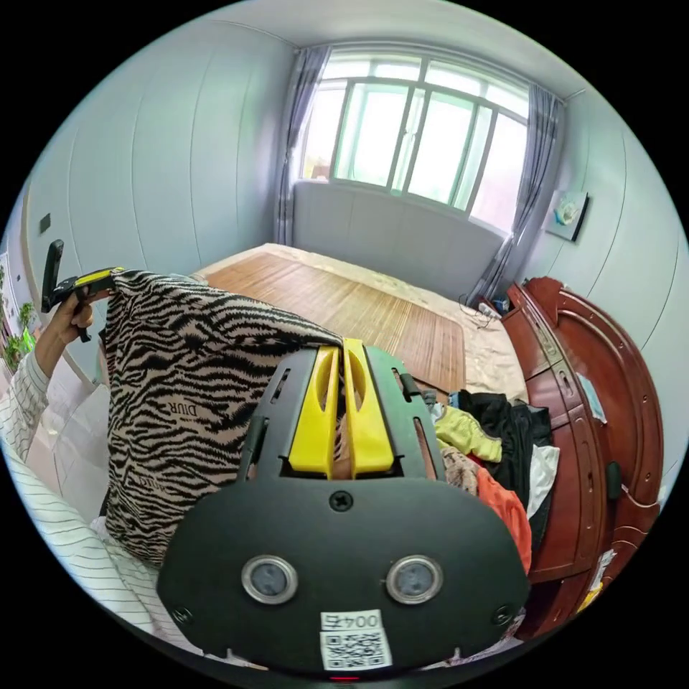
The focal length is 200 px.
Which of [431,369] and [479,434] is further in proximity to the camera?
[431,369]

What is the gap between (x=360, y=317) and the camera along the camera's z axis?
107.0 centimetres

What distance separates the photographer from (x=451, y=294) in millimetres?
2052

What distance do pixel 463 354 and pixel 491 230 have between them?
5.083ft

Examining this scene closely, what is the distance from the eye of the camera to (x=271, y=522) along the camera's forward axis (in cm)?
3.9

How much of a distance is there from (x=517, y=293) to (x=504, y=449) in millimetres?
1488

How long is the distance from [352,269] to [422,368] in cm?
100.6

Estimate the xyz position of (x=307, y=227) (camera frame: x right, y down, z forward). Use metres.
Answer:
(-0.486, -1.506, 2.172)

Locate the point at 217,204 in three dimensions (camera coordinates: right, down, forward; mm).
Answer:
(-1264, -1421, 1406)

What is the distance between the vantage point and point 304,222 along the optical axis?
2146 mm

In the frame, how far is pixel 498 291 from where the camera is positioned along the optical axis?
178.7 cm

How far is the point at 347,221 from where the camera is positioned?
1.98m

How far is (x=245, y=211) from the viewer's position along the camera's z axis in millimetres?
1758

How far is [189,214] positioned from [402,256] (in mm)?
2164

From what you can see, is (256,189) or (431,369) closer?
(431,369)

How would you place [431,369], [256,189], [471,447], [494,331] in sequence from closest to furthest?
[471,447], [431,369], [494,331], [256,189]

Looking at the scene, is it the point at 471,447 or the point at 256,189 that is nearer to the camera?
the point at 471,447

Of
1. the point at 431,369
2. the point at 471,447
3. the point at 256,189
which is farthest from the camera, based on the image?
the point at 256,189

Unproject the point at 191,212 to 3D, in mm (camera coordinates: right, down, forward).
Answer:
(-1392, -1236, 1217)

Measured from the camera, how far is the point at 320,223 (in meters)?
2.09

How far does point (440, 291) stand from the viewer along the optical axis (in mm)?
2073

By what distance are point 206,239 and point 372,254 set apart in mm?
1765

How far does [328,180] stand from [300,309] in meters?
1.93
